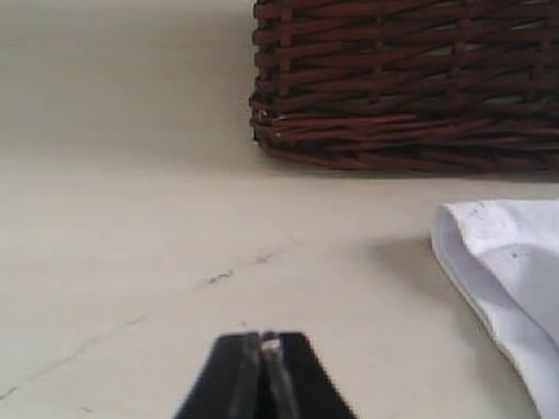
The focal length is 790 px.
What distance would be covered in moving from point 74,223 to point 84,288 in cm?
5.0

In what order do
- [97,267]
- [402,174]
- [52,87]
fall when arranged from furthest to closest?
[52,87] → [402,174] → [97,267]

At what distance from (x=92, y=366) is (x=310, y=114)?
18.1 centimetres

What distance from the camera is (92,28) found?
0.60 metres

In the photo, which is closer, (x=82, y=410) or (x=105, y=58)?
(x=82, y=410)

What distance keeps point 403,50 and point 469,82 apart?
42 mm

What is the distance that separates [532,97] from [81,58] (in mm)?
313

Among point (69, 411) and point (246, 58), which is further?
point (246, 58)

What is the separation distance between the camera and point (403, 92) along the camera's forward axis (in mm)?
424

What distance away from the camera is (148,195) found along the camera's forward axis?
1.425 ft

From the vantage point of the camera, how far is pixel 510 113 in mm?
434

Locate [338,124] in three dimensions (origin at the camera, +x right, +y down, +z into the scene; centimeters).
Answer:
(3.2, -4.7, 43.2)

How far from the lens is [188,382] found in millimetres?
332

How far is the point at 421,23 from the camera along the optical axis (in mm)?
398

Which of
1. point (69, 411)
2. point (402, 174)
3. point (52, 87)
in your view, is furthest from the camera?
point (52, 87)

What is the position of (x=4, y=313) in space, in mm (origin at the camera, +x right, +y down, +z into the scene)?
(-126, 48, 361)

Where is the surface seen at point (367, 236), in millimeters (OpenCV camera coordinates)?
(45, 14, 409)

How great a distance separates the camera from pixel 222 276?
1.257 feet

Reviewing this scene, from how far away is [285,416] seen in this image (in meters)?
0.09

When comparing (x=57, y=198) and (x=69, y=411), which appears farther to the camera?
(x=57, y=198)

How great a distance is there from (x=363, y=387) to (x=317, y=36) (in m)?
0.18

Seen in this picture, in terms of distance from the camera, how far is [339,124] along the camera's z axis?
0.43 metres

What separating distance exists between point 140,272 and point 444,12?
0.650ft
